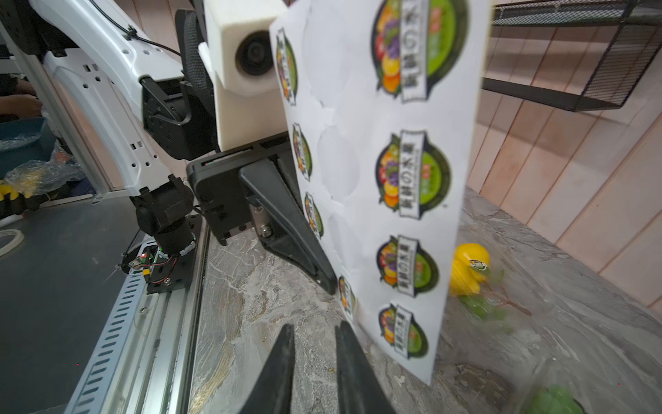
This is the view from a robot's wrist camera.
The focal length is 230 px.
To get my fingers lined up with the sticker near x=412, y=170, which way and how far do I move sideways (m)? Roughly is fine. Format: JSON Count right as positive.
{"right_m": 0.02}

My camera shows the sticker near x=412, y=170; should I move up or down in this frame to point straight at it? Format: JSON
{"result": "up"}

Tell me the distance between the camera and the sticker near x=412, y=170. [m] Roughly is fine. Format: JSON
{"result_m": 0.06}

